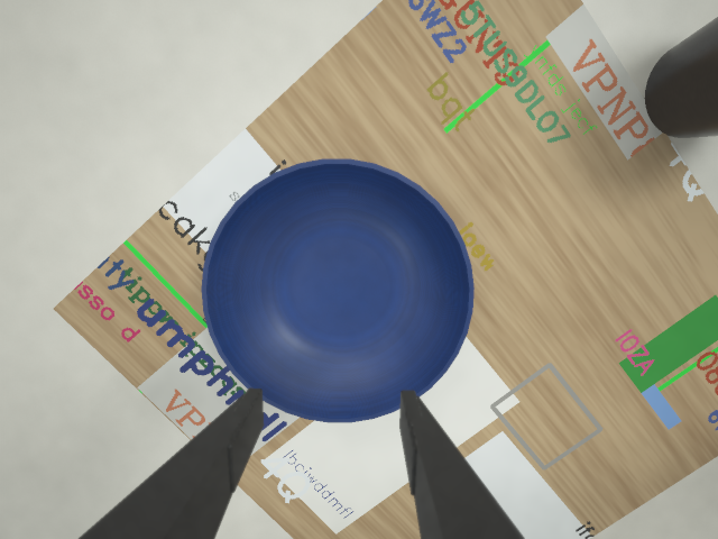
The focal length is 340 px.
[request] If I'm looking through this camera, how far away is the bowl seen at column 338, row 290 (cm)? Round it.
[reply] It's roughly 24cm from the lens.
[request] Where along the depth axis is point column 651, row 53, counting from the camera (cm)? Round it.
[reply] That's 22cm.
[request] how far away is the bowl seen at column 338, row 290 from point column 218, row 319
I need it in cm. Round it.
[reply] Straight line: 8cm.
